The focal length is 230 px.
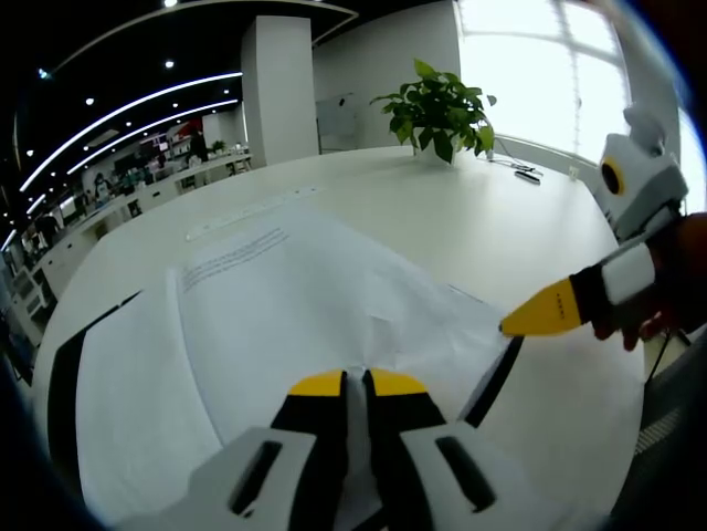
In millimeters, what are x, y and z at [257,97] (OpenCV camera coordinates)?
(-1092, -1867, 1923)

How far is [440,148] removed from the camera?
0.581 metres

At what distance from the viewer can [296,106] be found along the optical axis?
224.9cm

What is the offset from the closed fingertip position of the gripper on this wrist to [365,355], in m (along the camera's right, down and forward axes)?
(0.002, -0.005, 0.016)

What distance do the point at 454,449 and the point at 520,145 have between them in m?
2.370

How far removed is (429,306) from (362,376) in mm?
70

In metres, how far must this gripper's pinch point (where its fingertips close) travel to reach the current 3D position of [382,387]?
0.032

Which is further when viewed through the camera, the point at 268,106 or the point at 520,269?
the point at 268,106

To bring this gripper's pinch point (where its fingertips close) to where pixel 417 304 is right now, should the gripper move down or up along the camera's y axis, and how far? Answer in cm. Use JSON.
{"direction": "up", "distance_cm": 3.1}

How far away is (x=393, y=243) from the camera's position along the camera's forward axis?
0.257 metres

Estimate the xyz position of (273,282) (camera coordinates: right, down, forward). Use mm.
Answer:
(-71, 15, 191)

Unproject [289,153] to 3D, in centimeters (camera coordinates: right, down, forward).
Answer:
(-79.7, -135.8, 250.2)

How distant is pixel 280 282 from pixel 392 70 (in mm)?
2994

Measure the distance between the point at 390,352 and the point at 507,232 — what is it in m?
0.259

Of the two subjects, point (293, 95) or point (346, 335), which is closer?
point (346, 335)

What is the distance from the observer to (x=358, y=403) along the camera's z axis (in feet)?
0.341

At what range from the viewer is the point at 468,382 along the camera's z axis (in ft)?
0.355

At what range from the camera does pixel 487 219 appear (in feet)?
1.021

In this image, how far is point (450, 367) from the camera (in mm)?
116

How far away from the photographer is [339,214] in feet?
1.118

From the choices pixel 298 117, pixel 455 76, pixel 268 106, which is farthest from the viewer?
pixel 298 117

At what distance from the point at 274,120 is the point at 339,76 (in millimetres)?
1305

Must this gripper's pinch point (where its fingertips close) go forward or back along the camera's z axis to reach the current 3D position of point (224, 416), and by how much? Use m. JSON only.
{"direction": "back", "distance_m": 0.023}

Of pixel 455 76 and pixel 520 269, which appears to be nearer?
pixel 520 269

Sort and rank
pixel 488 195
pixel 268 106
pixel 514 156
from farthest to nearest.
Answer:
pixel 268 106 > pixel 514 156 > pixel 488 195

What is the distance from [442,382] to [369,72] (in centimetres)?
328.6

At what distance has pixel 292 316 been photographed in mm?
157
